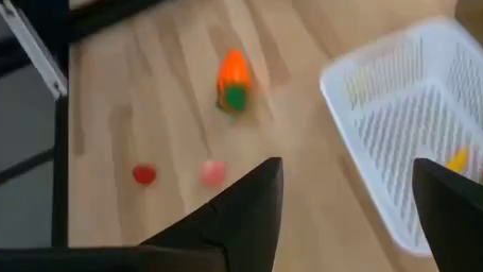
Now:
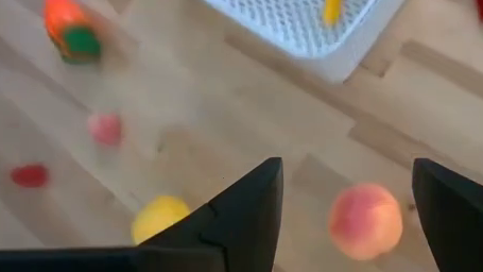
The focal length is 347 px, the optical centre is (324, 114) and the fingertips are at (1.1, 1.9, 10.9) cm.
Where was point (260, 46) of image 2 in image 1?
[362, 182]
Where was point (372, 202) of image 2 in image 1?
out of view
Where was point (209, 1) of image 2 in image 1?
[339, 125]
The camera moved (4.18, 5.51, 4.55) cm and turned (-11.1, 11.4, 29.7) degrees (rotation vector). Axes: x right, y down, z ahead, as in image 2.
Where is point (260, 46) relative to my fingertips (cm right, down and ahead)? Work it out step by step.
Same point in image 1: (362, 182)
Lens distortion: small
With the camera's turn undone = (362, 182) rotated by (11.1, -11.4, -29.7) degrees = (307, 107)
Parallax in y = 107 - 46 = 61 px
Pixels from centre = 107 - 114 = -7 px
Depth = (focal length * move down - pixels from centre * move ahead) / parallax = (347 * 5.51 - (-7) * 4.55) / 61 = (1911.97 - (-31.85)) / 61 = 1943.82 / 61 = 31.9 cm
Right of the camera = (x - centre x) * depth / focal length = (260 - 324) * 31.9 / 347 = -5.9 cm
Down from the camera = (y - centre y) * depth / focal length = (46 - 114) * 31.9 / 347 = -6.3 cm
From the fingertips = (right, down, depth) - fingertips = (-5.9, -6.3, 31.9) - (1.1, 1.9, 10.9) = (-7.0, -8.2, 21.0) cm
Between the fingers? no
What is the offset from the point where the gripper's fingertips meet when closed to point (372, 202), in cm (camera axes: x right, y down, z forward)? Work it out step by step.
Same point in image 1: out of view, so can't triangulate
Depth by eye ~ 23.5 cm
Right of the camera = (x - centre x) * depth / focal length = (372 - 324) * 23.5 / 347 = 3.3 cm
Down from the camera = (y - centre y) * depth / focal length = (202 - 114) * 23.5 / 347 = 6.0 cm
From the fingertips = (right, down, depth) - fingertips = (3.3, 6.0, 23.5) - (1.1, 1.9, 10.9) = (2.2, 4.1, 12.6) cm
Between the fingers? no
